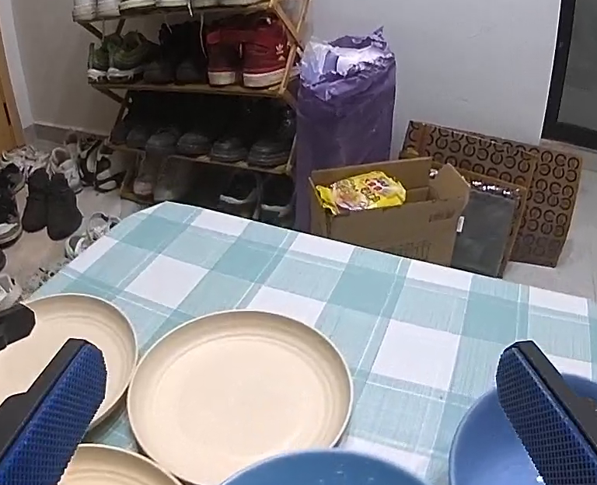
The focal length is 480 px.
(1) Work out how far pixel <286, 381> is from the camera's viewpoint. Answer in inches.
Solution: Estimated at 16.9 in.
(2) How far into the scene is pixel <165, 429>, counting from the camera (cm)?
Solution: The camera is 39.1 cm from pixel <165, 429>.
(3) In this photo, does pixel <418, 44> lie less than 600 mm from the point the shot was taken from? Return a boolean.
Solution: False
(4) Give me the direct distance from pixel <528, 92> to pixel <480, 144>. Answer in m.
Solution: 0.194 m
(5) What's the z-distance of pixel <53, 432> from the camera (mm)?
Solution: Somewhere near 83 mm.
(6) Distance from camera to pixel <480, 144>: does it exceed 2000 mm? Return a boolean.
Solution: False
